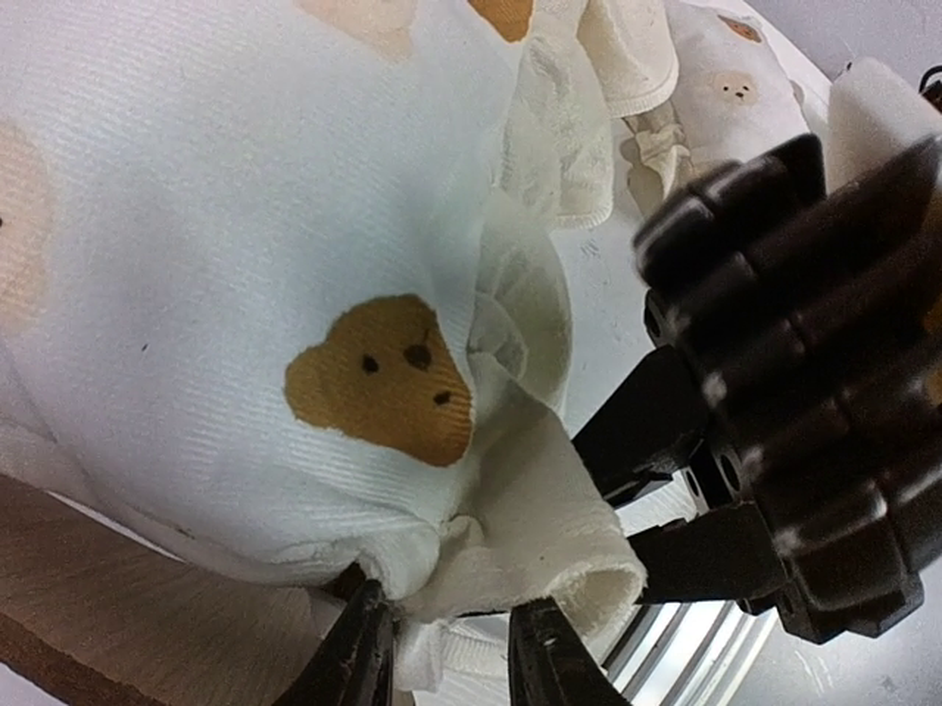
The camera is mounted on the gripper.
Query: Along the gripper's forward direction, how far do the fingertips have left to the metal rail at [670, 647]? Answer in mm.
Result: about 71 millimeters
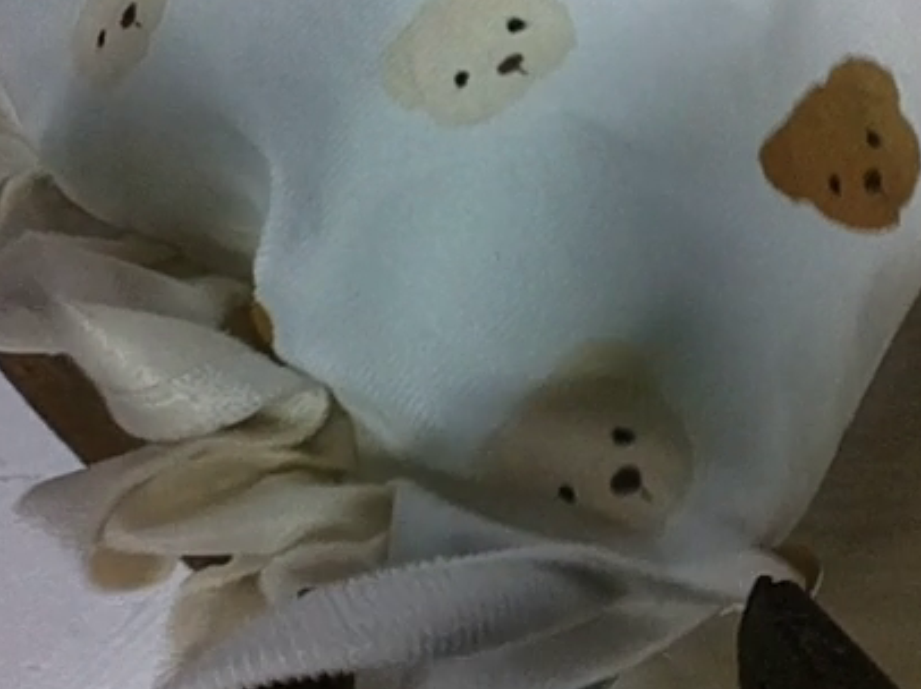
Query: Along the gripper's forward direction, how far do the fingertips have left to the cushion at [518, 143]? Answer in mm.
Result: about 71 millimeters
